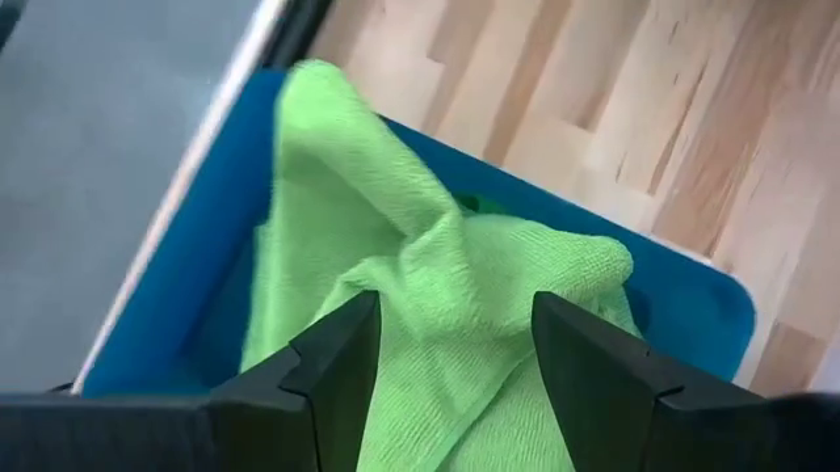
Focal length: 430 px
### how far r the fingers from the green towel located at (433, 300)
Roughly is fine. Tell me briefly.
Approximately 0.03 m.

